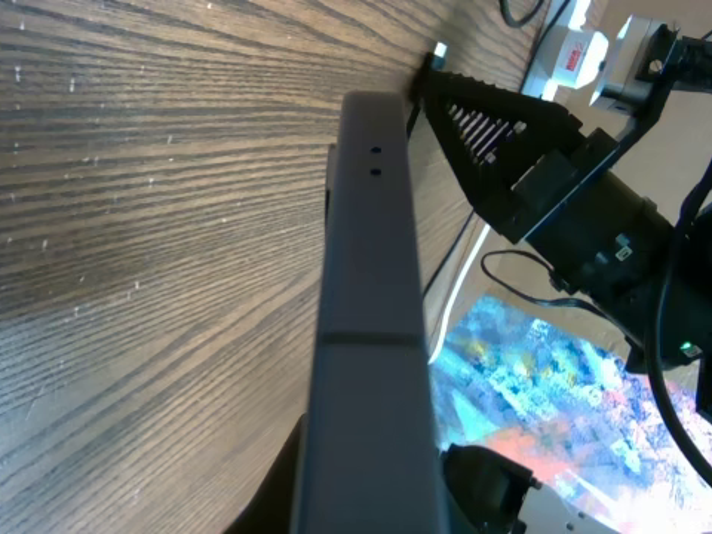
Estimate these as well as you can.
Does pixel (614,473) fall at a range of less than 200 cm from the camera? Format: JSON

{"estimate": true}

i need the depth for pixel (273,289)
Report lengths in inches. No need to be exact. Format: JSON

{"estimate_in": 10}

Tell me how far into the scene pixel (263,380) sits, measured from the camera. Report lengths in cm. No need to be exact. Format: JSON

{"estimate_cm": 28}

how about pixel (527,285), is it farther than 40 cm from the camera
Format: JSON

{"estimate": true}

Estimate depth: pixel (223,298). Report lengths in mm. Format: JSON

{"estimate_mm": 210}

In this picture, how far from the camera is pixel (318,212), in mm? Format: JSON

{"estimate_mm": 251}

